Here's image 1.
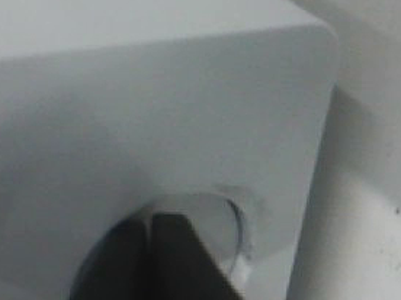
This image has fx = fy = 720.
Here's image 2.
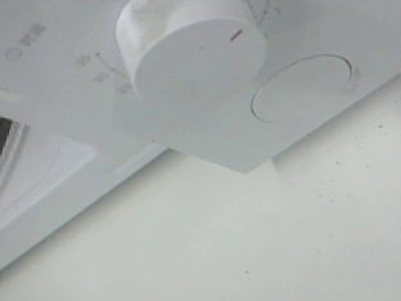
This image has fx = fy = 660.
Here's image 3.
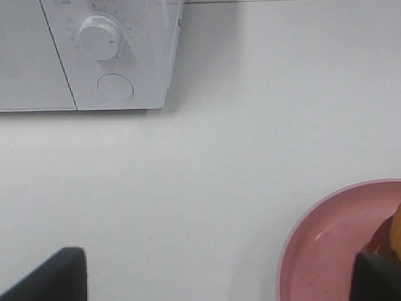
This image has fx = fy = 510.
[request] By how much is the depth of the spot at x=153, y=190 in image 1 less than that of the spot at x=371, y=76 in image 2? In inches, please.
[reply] 4.4 inches
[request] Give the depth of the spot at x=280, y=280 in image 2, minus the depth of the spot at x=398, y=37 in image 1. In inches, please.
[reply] 4.7 inches
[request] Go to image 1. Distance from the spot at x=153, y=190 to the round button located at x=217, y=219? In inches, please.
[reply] 0.6 inches
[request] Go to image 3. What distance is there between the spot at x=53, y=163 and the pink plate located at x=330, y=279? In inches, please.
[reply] 11.1 inches
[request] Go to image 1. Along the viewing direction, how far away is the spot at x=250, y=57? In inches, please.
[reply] 4.6 inches
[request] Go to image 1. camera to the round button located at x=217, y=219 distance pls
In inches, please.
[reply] 5.0 inches
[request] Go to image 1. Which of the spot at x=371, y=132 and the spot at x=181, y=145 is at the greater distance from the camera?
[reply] the spot at x=371, y=132
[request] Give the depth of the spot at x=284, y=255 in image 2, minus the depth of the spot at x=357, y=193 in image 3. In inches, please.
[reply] -6.0 inches
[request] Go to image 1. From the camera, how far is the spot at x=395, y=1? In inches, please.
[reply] 5.2 inches
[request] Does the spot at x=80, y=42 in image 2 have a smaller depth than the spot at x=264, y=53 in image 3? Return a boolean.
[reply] true
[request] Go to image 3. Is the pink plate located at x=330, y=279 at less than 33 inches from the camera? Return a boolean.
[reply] true
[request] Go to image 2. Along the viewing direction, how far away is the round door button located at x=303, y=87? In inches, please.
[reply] 8.7 inches
